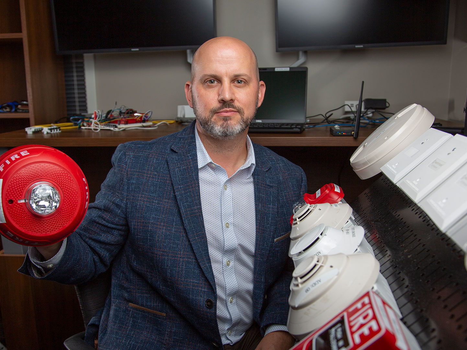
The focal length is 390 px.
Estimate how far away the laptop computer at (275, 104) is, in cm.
190.4
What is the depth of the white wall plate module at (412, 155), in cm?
74.6
